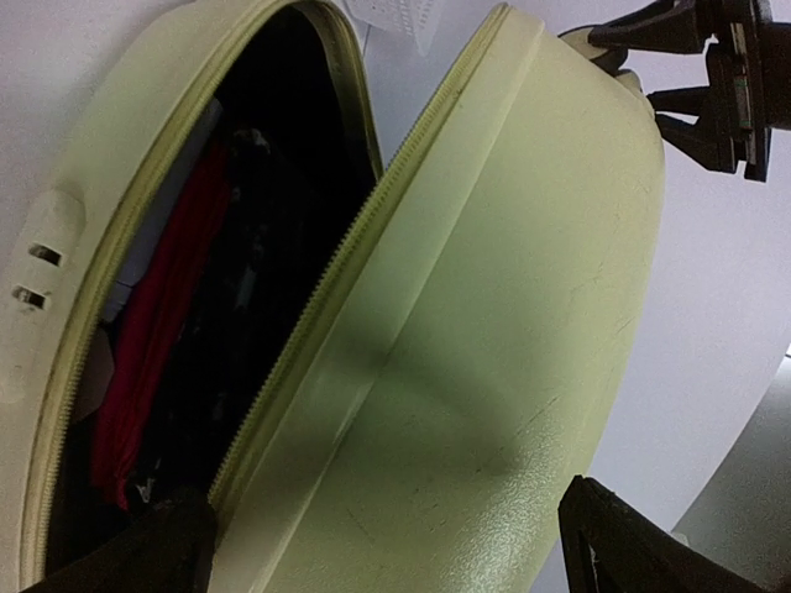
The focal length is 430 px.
1. Camera distance of the red cloth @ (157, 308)? Use centimetres. Digits only.
23.2
2. Looking at this frame, should the TCP go left to align with the red cloth?
yep
